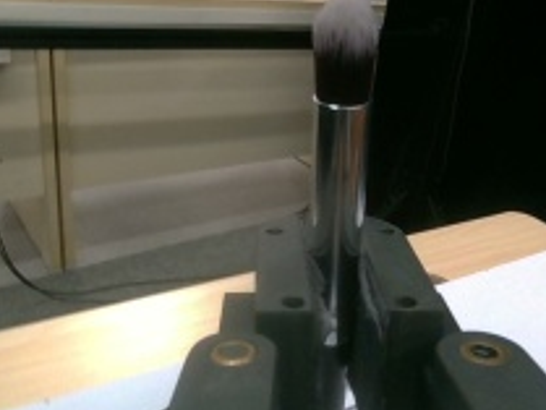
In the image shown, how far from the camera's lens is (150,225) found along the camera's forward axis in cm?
181.1

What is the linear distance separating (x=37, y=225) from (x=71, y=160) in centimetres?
23.3

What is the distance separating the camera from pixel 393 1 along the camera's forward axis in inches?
51.36

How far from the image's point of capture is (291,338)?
0.074 metres

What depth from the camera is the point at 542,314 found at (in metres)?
0.477

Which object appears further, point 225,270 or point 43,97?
point 225,270

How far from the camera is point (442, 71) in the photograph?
144.7 cm

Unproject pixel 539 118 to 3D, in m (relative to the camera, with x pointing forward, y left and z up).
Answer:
(1.275, -0.598, 0.193)

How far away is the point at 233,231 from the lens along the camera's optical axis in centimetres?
191.4

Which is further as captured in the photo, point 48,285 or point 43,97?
point 48,285

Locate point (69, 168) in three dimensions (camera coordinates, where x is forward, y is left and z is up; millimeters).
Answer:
(1435, 515, 92)

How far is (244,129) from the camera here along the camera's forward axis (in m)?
1.705

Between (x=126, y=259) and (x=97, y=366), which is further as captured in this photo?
(x=126, y=259)

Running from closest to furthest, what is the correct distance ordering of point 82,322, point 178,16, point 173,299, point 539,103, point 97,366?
point 97,366 < point 82,322 < point 173,299 < point 178,16 < point 539,103

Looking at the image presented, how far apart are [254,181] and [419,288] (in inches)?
80.15

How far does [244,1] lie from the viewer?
4.856 feet

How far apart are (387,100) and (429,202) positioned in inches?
14.72

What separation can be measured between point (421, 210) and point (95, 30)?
3.489 feet

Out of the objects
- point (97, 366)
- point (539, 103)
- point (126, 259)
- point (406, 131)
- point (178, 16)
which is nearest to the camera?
point (97, 366)

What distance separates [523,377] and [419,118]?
1.496m

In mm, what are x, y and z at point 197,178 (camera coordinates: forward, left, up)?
(2031, 270, 92)

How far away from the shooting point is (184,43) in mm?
1046

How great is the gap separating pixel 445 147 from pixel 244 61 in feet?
1.987
